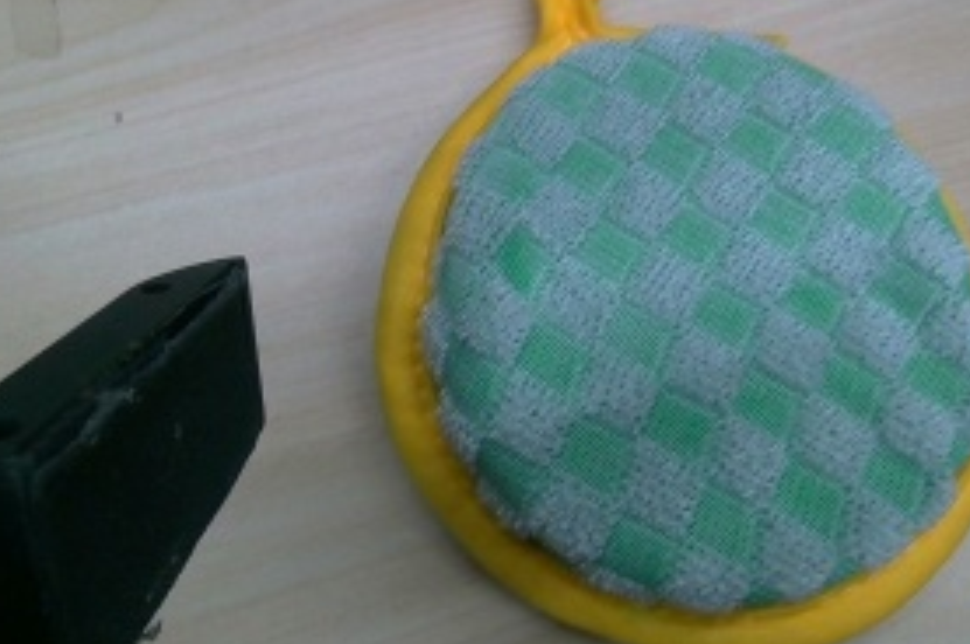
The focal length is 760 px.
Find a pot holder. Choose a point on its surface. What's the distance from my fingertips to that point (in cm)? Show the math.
Where the fingertips would meet: pixel (621, 295), depth: about 11.4 cm
Pot holder: pixel (698, 351), depth: about 13.2 cm
Forward = object depth - fingertip depth = 13.2 - 11.4 = 1.8 cm
Right of the fingertips: about 1.5 cm
Down from the fingertips: about 1.1 cm
Distance = sqrt(forward^2 + right^2 + down^2) = sqrt(1.8^2 + 1.5^2 + 1.1^2) = 2.6 cm
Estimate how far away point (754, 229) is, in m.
0.14
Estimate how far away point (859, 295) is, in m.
0.14
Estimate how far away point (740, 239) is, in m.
0.14
